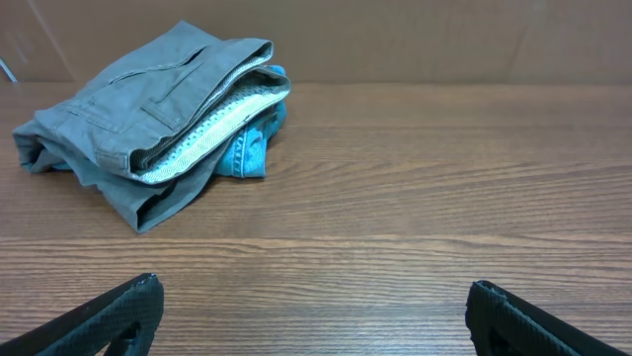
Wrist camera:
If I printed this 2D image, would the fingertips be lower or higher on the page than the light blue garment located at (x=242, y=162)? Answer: Lower
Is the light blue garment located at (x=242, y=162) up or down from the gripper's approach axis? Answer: Down
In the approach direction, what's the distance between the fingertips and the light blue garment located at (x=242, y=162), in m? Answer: 0.263 m
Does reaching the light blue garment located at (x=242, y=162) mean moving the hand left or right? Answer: Left
